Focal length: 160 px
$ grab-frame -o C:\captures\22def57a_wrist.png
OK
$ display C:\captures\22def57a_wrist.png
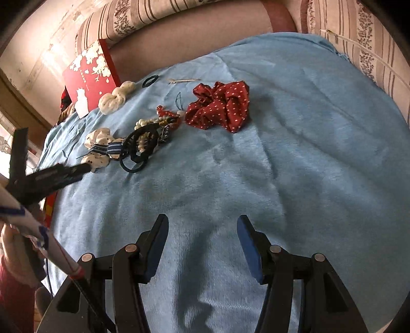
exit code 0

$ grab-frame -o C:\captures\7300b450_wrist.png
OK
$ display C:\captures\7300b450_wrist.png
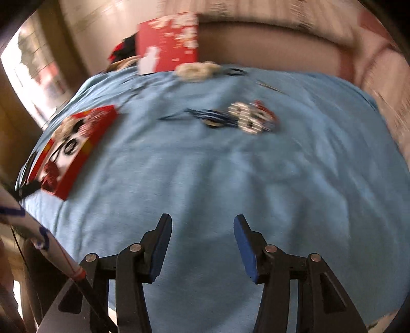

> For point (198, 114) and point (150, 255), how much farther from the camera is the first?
~195 mm
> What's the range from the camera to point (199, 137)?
~256 mm
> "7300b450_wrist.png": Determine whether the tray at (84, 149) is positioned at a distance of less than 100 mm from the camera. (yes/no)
no
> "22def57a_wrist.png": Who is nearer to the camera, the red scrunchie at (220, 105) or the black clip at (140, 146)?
the red scrunchie
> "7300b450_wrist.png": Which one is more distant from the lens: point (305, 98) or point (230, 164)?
point (305, 98)
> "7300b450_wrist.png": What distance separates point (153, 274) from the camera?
~65 mm
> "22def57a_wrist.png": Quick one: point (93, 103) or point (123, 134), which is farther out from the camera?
point (93, 103)
